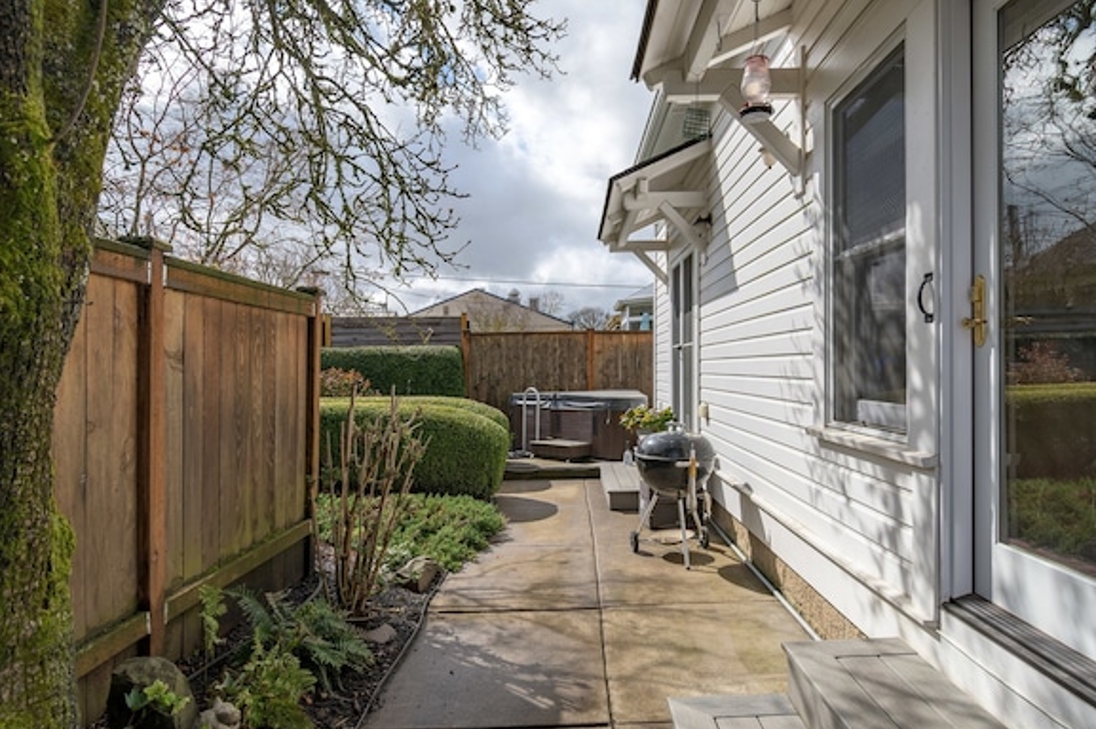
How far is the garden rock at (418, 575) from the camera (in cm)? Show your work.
Endpoints: (430, 557), (408, 589)
Physical size: about 23.5 cm
Size in pixels = sqrt((430 - 408)^2 + (589 - 557)^2) = 39 px
Focal length: about 670 px
Depth = focal length * physical size / size in pixels = 670 * 23.5 / 39 = 403.7 cm
